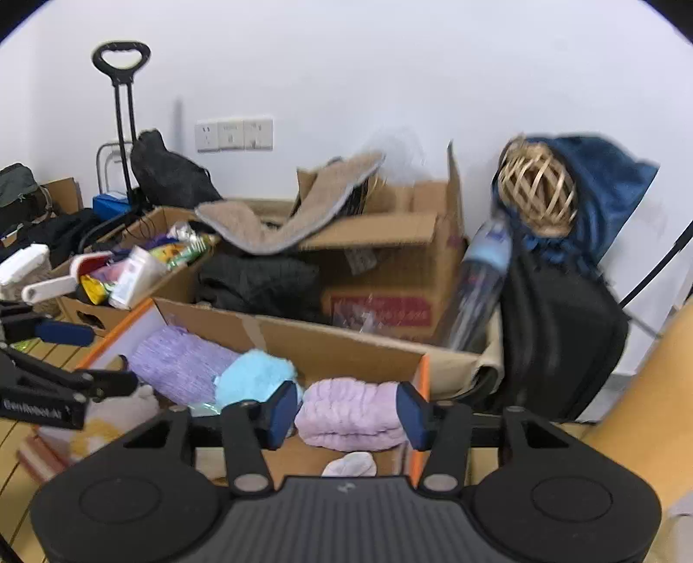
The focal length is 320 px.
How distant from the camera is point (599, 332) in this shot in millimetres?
422

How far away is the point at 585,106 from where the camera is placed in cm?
48.9

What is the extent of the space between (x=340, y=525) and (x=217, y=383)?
27.1cm

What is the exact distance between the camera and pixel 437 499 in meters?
0.053

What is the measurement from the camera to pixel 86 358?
247mm

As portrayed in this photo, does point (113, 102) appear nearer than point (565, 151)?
No

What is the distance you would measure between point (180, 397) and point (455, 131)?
0.741 meters

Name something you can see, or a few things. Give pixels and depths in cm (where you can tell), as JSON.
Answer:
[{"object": "black bag", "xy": [563, 338]}, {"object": "lilac towel", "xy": [351, 416], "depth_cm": 26.1}]

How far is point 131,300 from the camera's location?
12.90 inches

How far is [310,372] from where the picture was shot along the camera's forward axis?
13.19 inches

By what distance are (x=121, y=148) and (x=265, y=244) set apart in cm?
55.5

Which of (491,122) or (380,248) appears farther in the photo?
(491,122)

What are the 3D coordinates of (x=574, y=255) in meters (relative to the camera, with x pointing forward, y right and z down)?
(0.516, 0.450, -0.116)

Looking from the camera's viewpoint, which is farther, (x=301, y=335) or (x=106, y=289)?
(x=106, y=289)

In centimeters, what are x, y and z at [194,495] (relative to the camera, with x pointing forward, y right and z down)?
(4.9, -2.9, 3.4)

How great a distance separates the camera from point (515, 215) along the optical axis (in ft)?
1.879

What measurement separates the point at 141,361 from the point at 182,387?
0.064 meters

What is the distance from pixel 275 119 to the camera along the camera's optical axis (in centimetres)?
70.3
